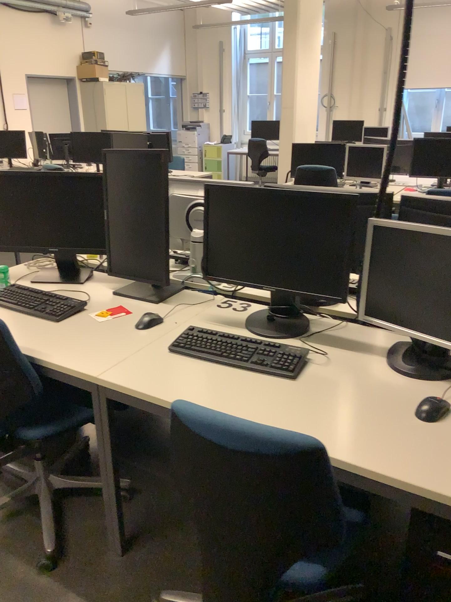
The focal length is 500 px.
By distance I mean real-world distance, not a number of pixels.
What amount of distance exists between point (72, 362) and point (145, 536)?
731mm

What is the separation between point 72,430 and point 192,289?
30.8 inches

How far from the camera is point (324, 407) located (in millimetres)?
1386

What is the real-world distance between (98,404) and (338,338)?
0.90 meters

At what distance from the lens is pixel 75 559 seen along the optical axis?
1.77 meters

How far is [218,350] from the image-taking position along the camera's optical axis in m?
1.67

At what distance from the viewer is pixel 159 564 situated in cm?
175

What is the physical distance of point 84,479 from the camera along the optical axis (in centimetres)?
207

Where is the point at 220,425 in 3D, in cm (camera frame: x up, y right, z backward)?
(-26, -1, -100)

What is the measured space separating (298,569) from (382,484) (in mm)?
286

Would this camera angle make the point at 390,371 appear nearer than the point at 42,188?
Yes

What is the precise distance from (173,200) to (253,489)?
1673 mm

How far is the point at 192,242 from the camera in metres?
2.49

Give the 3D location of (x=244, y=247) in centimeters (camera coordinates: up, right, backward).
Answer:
(17, 7, -181)

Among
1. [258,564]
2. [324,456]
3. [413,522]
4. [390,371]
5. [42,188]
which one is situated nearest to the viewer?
[324,456]

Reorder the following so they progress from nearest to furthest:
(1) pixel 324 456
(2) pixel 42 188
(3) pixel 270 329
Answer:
(1) pixel 324 456
(3) pixel 270 329
(2) pixel 42 188

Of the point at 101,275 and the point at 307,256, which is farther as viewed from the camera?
the point at 101,275

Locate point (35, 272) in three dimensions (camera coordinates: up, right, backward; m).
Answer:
(0.11, -0.94, -2.47)

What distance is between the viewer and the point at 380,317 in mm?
1646

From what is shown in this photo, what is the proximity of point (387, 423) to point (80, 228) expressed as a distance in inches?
64.5

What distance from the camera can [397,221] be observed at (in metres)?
1.54

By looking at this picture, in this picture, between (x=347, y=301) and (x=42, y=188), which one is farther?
(x=42, y=188)

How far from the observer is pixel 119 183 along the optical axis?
213cm
